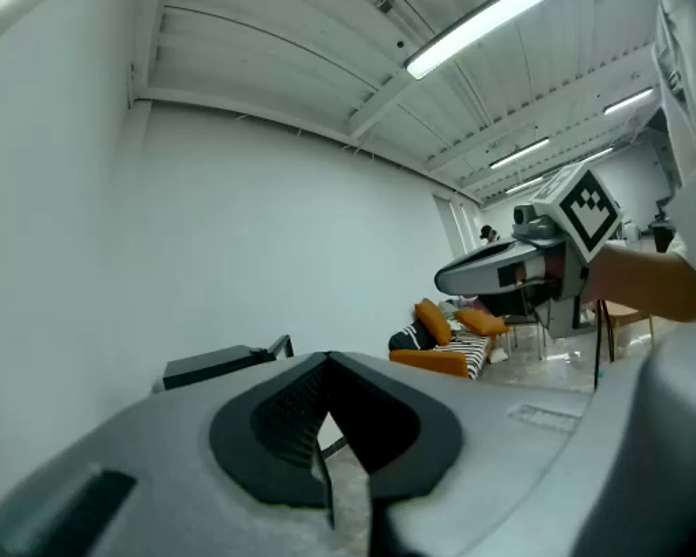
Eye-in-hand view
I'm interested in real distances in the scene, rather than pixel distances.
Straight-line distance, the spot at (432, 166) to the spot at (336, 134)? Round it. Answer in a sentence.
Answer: I'd say 2.2 metres.
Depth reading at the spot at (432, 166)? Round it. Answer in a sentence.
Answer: The spot at (432, 166) sits about 3.3 metres away.
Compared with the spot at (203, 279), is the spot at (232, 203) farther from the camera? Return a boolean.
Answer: true
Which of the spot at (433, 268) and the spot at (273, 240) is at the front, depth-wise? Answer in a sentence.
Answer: The spot at (273, 240) sits closer.
